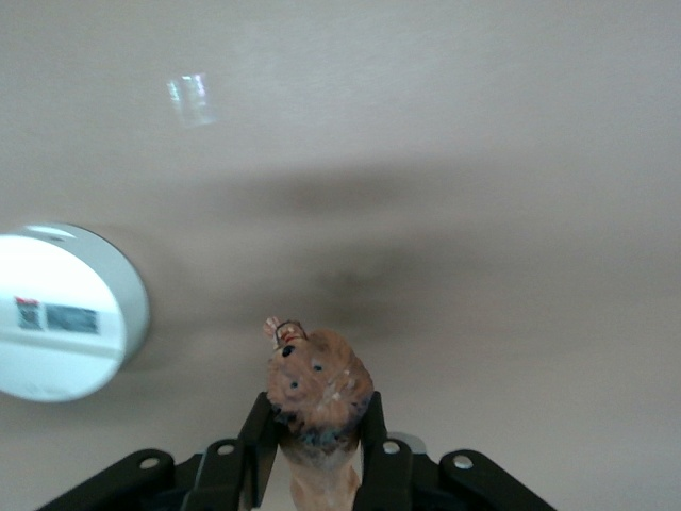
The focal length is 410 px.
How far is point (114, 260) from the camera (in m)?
0.278
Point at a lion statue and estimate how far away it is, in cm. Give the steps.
Location: (319, 386)
Edge pixels: (277, 415), (364, 412)
Span in the image = √((364 - 277)² + (415 - 412)²) = 87 px
True span ≈ 2.8 cm
Distance = focal length × true span / span in the image = 410 × 2.8 / 87 = 13.2 cm
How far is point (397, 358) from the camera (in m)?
0.322
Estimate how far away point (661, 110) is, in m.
0.269
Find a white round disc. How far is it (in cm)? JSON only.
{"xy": [65, 311], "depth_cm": 27.2}
